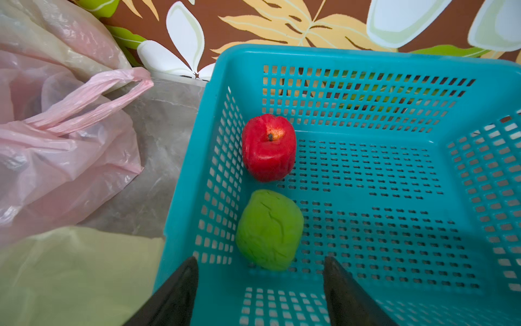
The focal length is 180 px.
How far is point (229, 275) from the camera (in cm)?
18.2
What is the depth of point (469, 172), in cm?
23.3
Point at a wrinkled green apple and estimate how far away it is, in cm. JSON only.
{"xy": [270, 226], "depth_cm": 16.7}
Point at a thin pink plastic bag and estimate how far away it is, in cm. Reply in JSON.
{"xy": [69, 153], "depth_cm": 18.4}
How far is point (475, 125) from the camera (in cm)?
23.4
